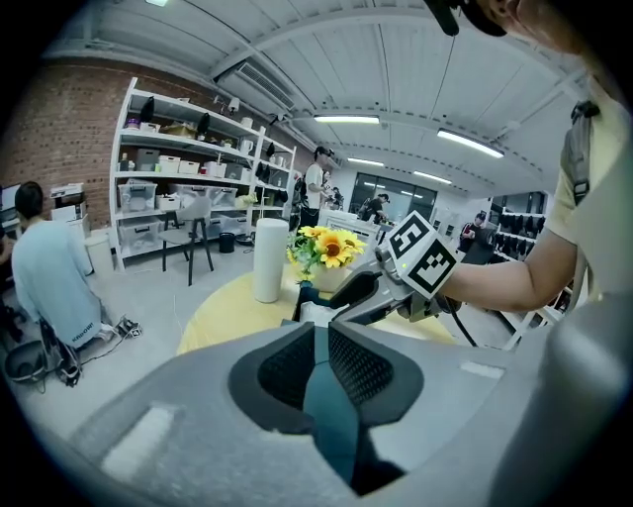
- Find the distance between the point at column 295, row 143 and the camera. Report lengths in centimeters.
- 376.7 centimeters
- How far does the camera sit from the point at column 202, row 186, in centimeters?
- 154.6 centimeters
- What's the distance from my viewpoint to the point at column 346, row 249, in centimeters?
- 35.7 centimeters
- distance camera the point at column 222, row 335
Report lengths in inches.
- 8.0 inches
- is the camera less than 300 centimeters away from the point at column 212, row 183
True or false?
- true
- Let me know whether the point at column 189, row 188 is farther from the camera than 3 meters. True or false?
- false
